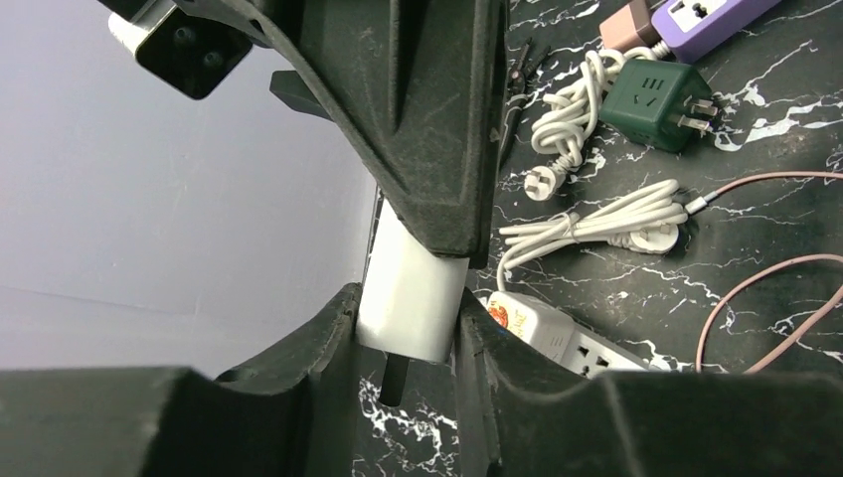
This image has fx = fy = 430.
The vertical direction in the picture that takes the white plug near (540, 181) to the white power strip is down.
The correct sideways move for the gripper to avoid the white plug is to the left.
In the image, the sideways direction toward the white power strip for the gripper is right.
